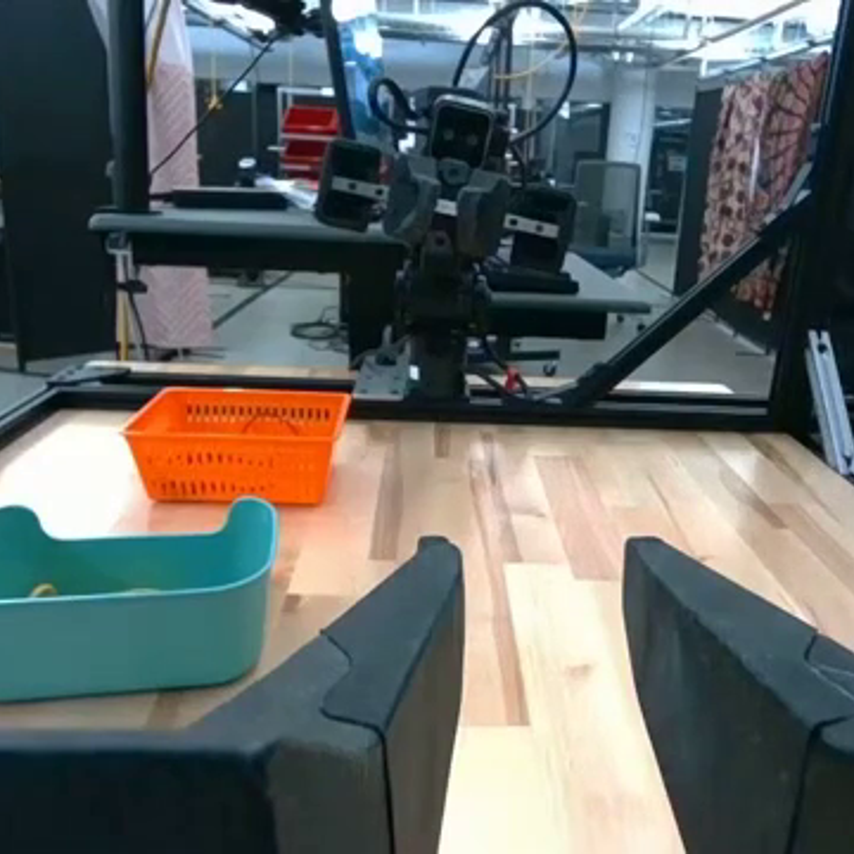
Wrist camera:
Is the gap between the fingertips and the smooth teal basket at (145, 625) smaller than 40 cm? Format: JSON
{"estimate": true}
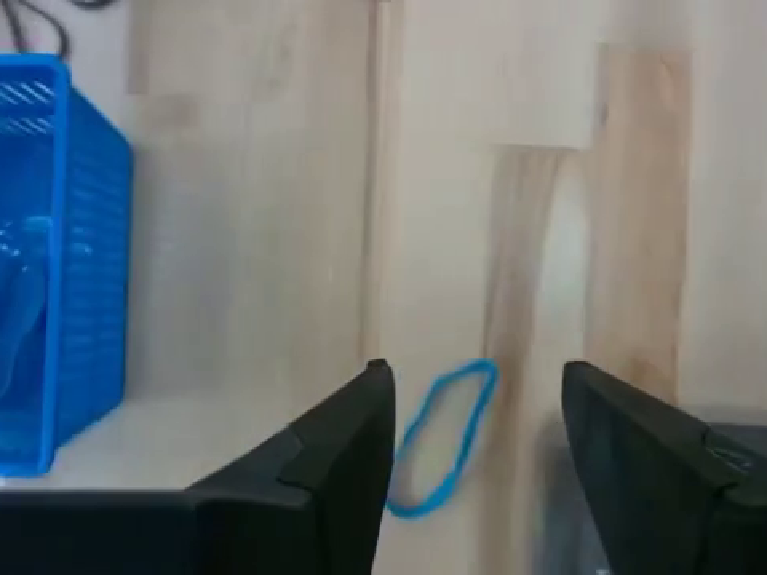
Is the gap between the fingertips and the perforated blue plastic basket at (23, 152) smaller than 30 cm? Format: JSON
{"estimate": true}
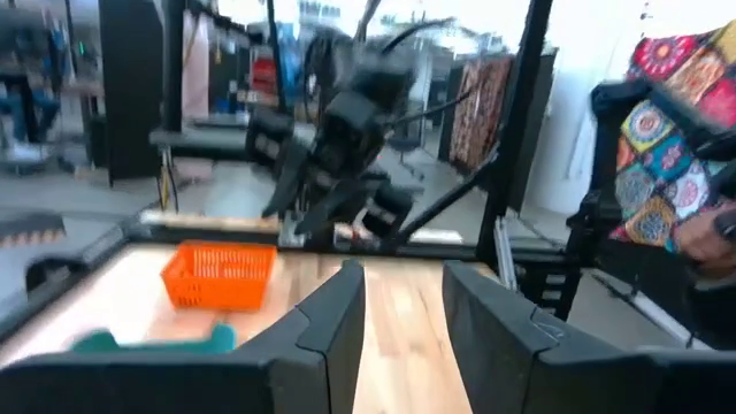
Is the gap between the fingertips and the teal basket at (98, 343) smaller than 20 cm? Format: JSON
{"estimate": false}
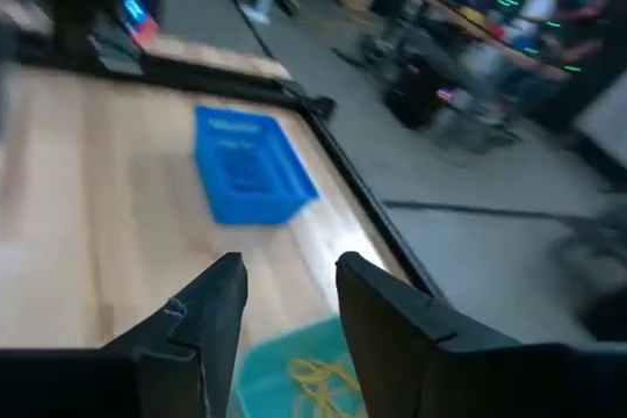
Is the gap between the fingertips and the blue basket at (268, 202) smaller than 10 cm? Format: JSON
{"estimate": false}
